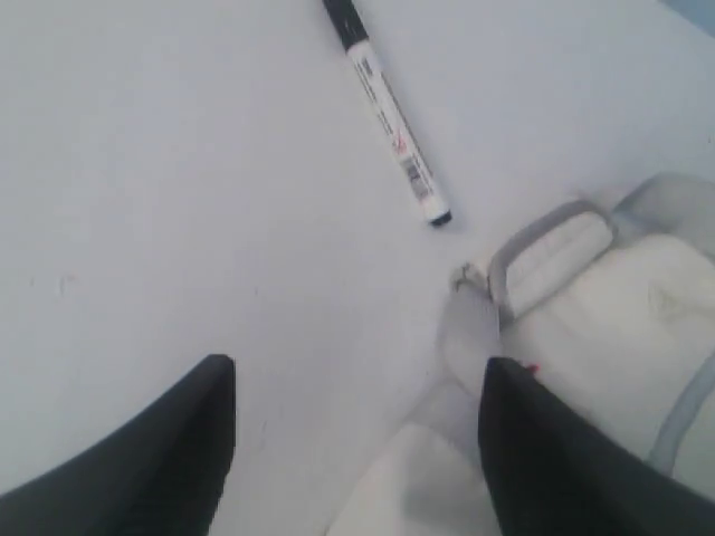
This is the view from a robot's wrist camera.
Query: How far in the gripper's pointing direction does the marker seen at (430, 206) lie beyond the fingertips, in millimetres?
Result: ~200 mm
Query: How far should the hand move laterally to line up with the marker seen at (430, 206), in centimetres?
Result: 4.1 cm right
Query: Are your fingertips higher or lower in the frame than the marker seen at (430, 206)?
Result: lower
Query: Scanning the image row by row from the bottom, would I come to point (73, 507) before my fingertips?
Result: yes
